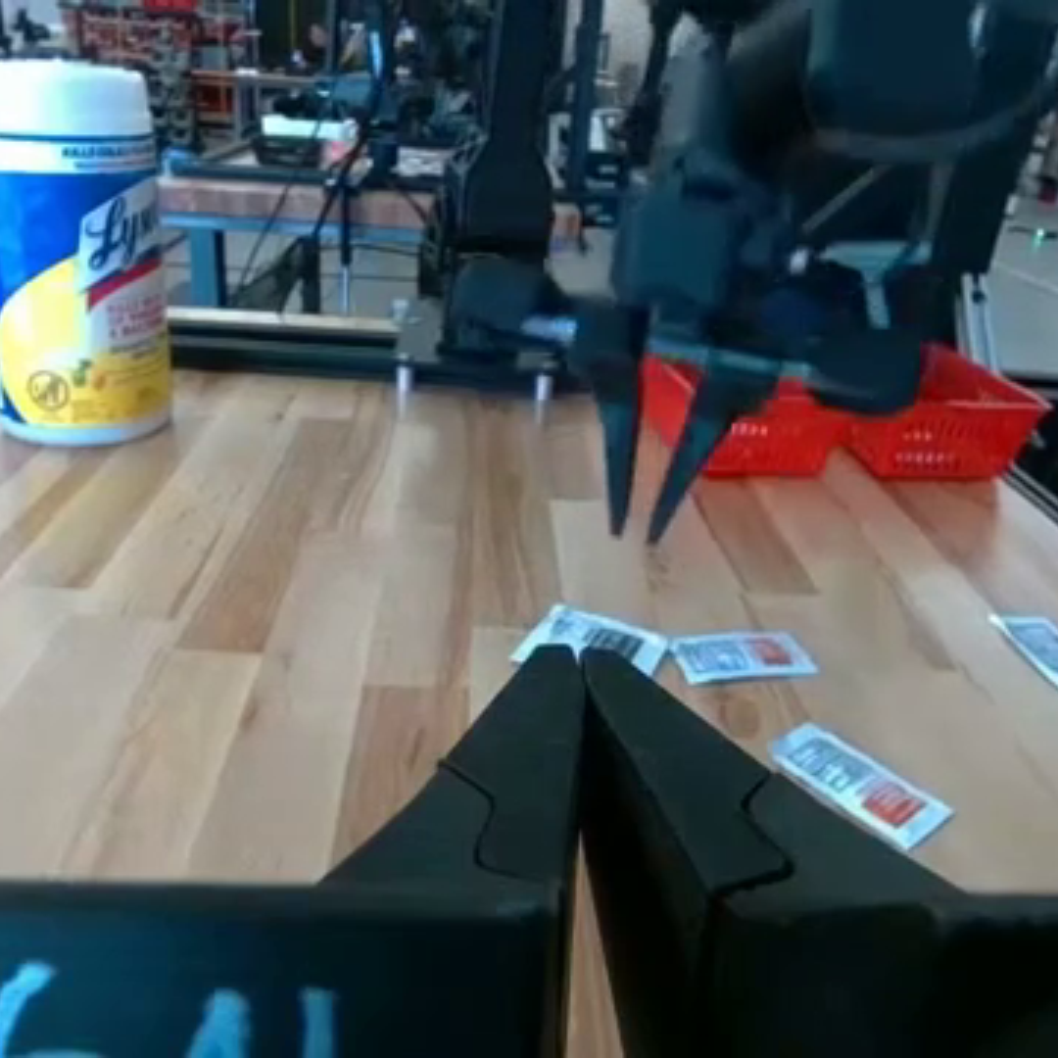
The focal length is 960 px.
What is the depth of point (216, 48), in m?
4.066
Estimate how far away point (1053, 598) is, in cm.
49.4
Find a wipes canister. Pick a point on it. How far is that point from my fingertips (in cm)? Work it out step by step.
Where the fingertips would meet: pixel (592, 706), depth ≈ 11.0 cm
Wipes canister: pixel (48, 119), depth ≈ 50.1 cm
Forward = object depth - fingertip depth = 50.1 - 11.0 = 39.1 cm
Right of the fingertips ≈ -25.2 cm
Down from the fingertips ≈ -24.2 cm
Total distance = √(forward² + right² + down²) = √(39.1² + (-25.2)² + (-24.2)²) = 52.4 cm
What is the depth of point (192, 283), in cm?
176.4
